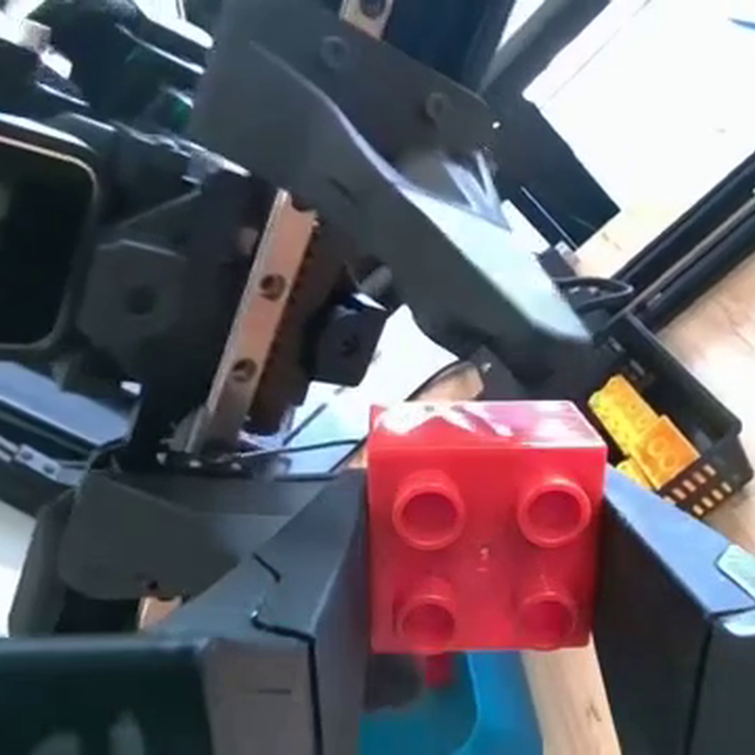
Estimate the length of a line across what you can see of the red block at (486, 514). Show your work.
Real size ≈ 3.5 cm
Endpoints: (485, 404), (489, 649)
Size in pixels = √((489 - 485)² + (649 - 404)²) = 245 px
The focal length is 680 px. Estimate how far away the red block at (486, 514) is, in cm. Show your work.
Depth = focal length · real size / size in pixels = 680 · 3.5 / 245 = 9.7 cm
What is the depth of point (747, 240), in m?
0.50
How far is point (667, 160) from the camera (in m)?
0.66
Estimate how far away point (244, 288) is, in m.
0.15
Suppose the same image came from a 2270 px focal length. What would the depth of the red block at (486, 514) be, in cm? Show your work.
Depth = focal length · real size / size in pixels = 2270 · 3.5 / 245 = 32.4 cm
